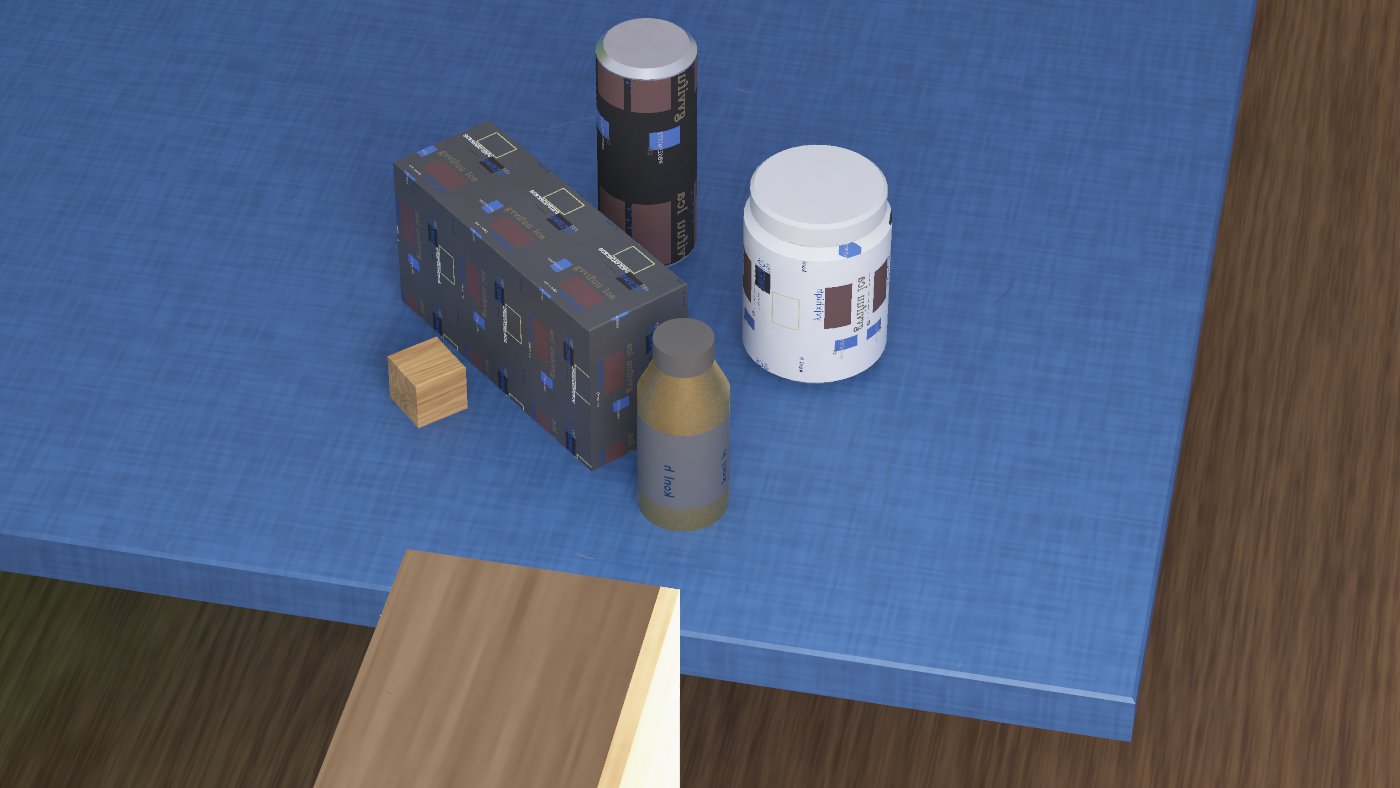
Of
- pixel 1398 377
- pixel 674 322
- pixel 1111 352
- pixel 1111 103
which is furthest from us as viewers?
pixel 1398 377

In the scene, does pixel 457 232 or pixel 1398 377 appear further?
pixel 1398 377

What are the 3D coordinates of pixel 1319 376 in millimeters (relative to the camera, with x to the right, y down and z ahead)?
(490, -14, 3007)

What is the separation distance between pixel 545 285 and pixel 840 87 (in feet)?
1.140

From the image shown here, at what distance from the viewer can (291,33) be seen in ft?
7.260

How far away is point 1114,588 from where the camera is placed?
6.111 ft

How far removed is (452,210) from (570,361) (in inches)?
4.23

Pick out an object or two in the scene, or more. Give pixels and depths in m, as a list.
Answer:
- block (427,382): 1.934 m
- bottle (683,429): 1.848 m

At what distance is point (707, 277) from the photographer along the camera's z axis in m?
2.044

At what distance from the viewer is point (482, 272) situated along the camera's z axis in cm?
193.4

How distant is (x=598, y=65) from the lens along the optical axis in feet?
6.482

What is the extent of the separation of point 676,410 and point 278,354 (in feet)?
0.854

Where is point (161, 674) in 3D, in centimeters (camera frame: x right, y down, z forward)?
(-39.0, 20.3, 275.0)

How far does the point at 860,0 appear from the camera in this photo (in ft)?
7.351

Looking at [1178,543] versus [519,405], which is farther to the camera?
[1178,543]

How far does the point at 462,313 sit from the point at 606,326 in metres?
0.128

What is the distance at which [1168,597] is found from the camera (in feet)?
9.237

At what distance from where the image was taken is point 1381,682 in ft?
9.020
